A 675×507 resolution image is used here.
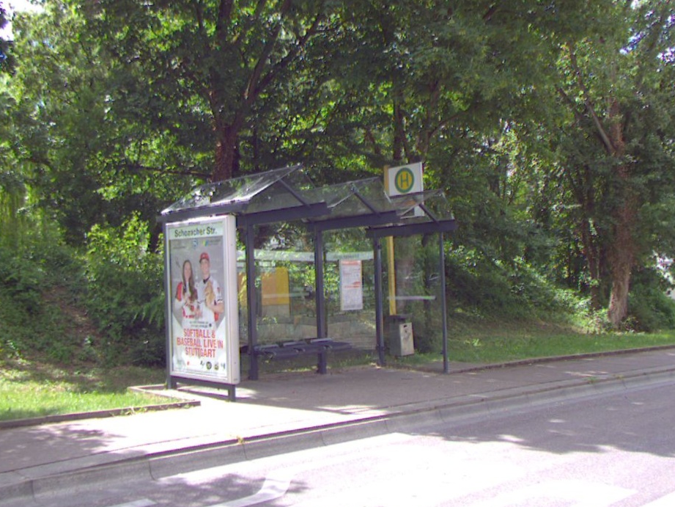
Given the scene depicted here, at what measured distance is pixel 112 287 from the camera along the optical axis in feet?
42.9

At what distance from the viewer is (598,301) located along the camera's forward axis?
85.6 ft

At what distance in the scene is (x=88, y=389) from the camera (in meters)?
10.2

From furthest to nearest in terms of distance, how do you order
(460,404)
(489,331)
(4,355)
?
(489,331), (4,355), (460,404)

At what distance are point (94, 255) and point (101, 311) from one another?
270cm

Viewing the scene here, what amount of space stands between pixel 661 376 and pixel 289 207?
7.29m

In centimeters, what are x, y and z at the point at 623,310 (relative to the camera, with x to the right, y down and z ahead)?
(906, 181, 2484)

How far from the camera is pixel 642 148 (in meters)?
26.1

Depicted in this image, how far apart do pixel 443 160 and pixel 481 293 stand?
5087mm

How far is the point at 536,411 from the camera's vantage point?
936cm

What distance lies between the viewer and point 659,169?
80.7ft

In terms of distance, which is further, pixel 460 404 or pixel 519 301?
pixel 519 301

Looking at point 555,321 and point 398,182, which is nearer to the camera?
point 398,182

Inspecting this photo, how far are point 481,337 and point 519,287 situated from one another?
7063 mm

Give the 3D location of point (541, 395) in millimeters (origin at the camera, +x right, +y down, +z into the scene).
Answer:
(2708, 1856, 10239)

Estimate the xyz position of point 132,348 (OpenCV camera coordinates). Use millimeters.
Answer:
(-3632, 1613, 12457)

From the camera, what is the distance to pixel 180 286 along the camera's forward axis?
9460 millimetres

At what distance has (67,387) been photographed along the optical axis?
9870 millimetres

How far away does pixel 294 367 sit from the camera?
1345cm

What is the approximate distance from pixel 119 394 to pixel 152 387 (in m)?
0.60

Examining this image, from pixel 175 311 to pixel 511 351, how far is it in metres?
7.97

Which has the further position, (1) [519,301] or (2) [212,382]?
(1) [519,301]

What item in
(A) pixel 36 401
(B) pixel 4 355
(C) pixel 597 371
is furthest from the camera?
(C) pixel 597 371
